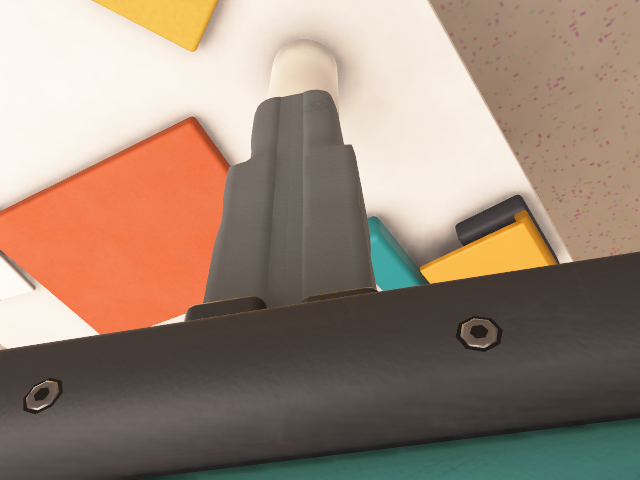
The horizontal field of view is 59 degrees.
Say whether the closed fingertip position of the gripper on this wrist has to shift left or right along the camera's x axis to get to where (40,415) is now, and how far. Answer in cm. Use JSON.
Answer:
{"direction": "left", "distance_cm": 2.7}

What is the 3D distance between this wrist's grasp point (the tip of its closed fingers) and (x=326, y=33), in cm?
45.1

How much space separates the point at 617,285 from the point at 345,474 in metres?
0.04

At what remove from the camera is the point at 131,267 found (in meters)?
0.75

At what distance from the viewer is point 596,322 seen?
0.06 m

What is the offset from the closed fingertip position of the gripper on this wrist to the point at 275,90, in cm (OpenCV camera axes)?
(-3.5, -10.3, 35.1)

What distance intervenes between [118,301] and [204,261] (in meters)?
0.15

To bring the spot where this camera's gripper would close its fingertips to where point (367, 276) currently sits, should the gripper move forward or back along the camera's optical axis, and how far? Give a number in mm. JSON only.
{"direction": "back", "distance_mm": 61}

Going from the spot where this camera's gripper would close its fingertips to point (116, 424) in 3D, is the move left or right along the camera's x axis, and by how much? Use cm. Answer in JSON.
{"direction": "left", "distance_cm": 1.7}

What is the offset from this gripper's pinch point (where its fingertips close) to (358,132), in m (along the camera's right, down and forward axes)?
(0.049, -0.092, 0.488)

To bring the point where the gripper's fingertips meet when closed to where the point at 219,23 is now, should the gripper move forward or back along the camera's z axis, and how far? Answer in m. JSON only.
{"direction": "forward", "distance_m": 0.409}

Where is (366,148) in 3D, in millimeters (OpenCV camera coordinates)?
(54, -106, 651)

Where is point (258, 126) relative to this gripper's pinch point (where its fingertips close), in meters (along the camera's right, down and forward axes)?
(-0.009, 0.003, -0.017)

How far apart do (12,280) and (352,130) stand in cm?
51.9

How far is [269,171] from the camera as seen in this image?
0.12 metres

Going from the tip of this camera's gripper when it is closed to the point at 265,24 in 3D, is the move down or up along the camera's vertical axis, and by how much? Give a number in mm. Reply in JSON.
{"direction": "up", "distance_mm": 184}

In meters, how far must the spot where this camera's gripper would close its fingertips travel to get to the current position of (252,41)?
0.46

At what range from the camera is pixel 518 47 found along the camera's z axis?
136.6cm

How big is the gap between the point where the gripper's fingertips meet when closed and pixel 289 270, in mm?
66

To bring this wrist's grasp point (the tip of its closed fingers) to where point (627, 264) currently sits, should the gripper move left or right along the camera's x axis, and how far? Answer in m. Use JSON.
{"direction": "right", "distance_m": 0.040}
